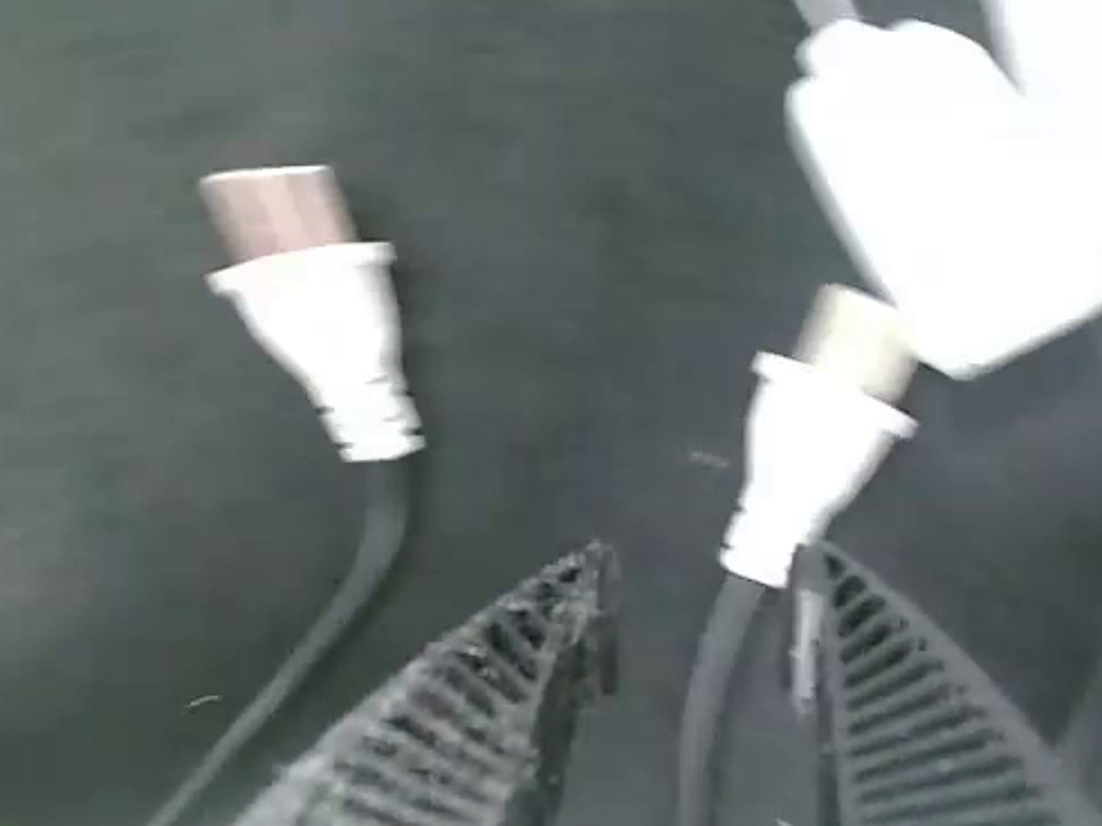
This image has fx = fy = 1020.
| the white connector block near [954, 198] span | 2.6 inches |
| the white connector block near [954, 198] distance to camera | 6.5 inches |
